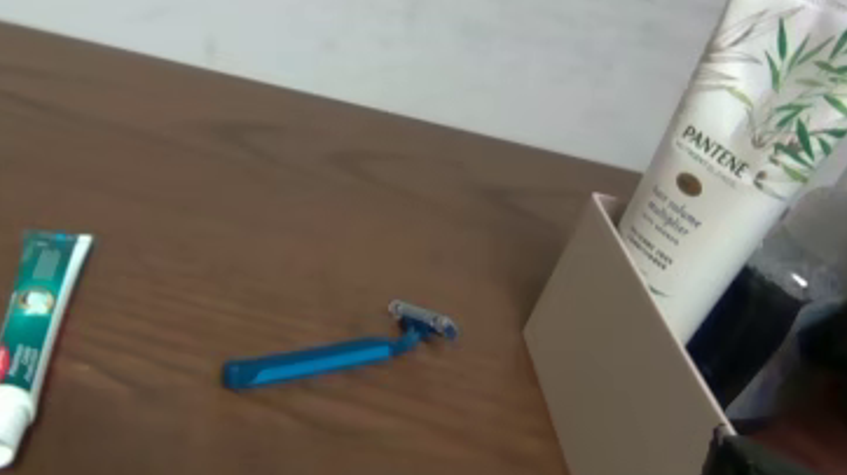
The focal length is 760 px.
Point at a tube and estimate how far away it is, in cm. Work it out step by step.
Position in the image: (806, 54)
Edges: (683, 94), (801, 186)
Size in pixels = √((801 - 683)² + (186 - 94)²) = 150 px
True size ≈ 5.6 cm
Distance = focal length · true size / size in pixels = 760 · 5.6 / 150 = 28.4 cm
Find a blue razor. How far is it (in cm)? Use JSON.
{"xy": [253, 373], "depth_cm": 33.0}
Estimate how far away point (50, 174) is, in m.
0.433
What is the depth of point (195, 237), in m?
0.418
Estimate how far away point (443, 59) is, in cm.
60.2
